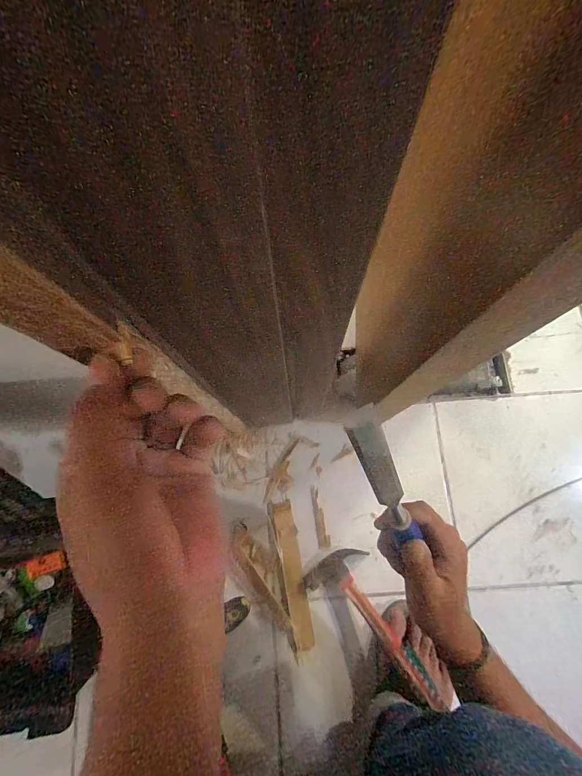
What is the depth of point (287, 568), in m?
0.53
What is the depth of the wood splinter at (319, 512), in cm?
55.4
